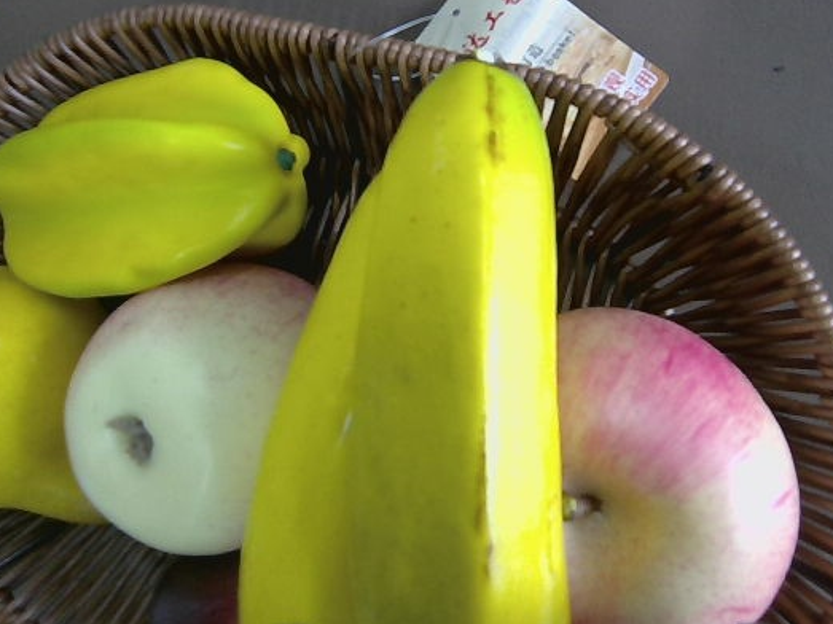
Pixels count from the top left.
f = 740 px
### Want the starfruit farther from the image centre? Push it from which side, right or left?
Right

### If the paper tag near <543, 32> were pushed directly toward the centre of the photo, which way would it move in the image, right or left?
Left

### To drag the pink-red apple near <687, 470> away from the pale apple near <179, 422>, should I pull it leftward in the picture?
No

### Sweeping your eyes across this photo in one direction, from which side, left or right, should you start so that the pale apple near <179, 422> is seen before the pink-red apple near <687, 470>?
Left

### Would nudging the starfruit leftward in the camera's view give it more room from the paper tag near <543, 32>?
Yes

